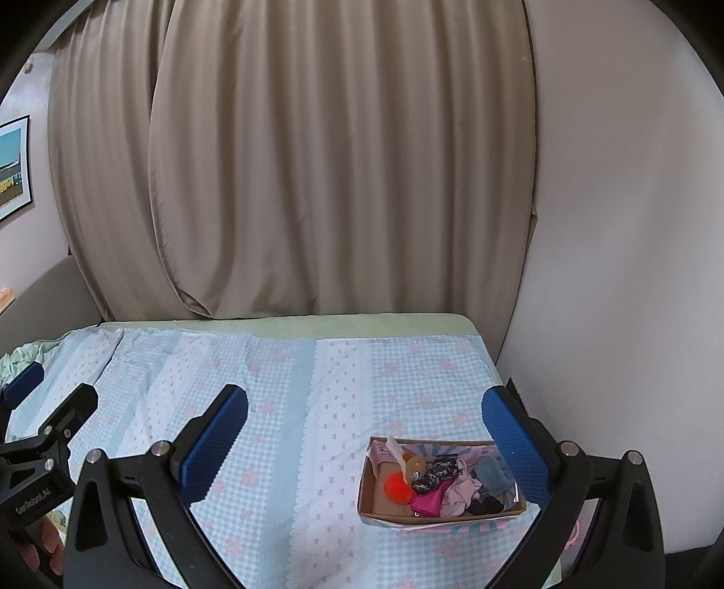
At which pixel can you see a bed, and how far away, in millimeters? <290, 408>, 606 millimeters
